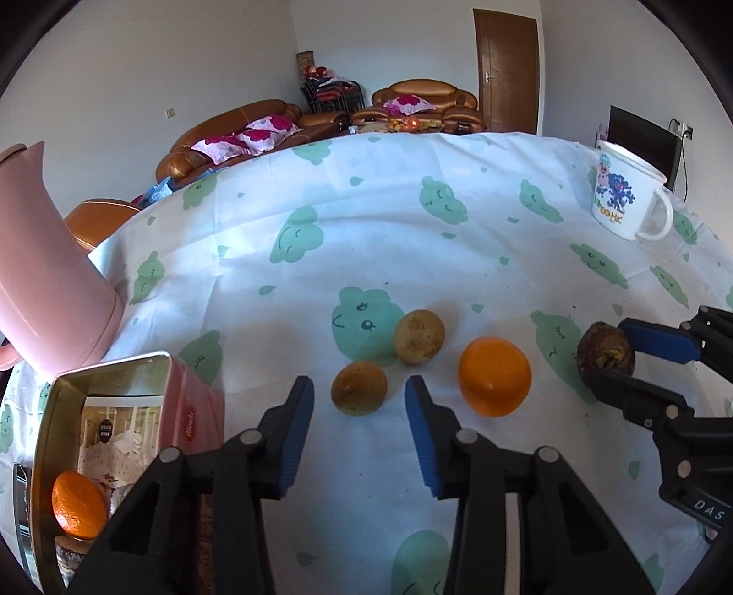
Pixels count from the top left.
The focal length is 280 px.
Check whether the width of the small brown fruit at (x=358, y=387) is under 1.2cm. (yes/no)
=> no
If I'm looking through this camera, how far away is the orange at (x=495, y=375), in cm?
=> Looks like 10.7cm.
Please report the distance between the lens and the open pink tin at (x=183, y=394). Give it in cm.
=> Maybe 10.7cm.
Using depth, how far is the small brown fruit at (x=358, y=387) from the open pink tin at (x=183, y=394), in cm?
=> Close to 8.2cm.
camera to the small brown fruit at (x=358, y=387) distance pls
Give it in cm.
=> About 12.1cm.
